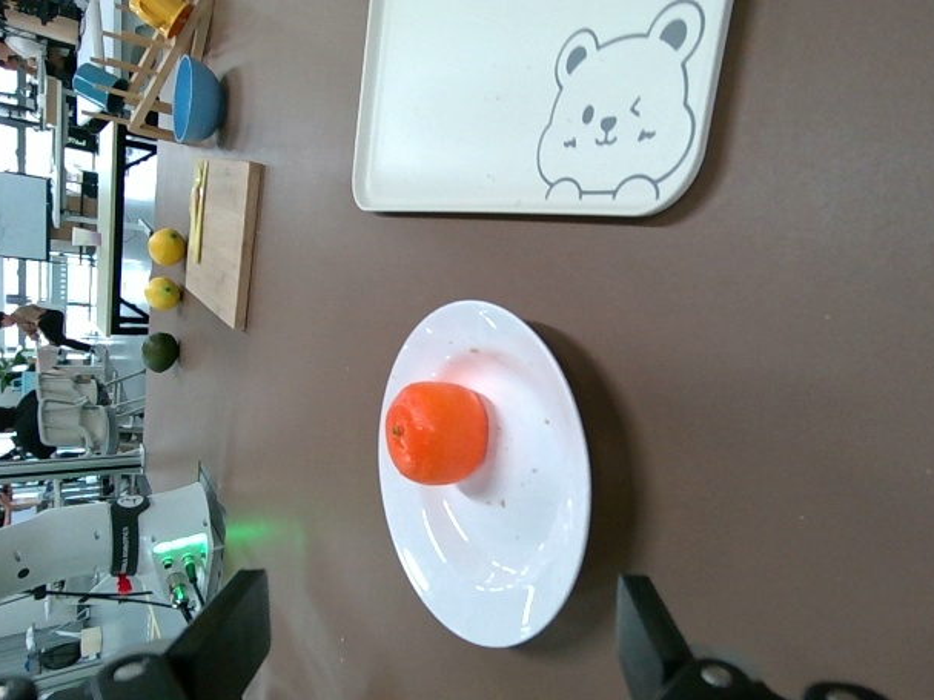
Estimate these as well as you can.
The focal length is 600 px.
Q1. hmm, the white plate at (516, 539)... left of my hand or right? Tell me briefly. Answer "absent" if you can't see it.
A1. It's right for the white plate at (516, 539).

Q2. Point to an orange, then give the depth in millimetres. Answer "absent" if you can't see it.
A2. (438, 433), 395 mm

